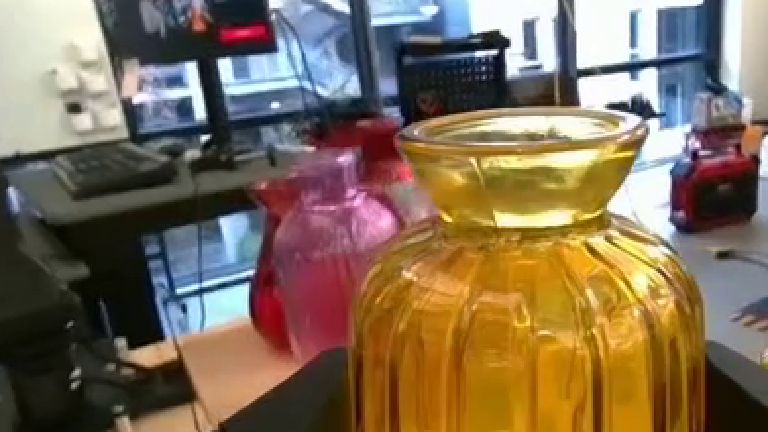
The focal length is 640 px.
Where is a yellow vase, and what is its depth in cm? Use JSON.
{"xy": [527, 352], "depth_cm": 7.9}
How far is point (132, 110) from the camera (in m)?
2.867
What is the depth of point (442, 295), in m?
0.084
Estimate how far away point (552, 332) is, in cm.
8.0
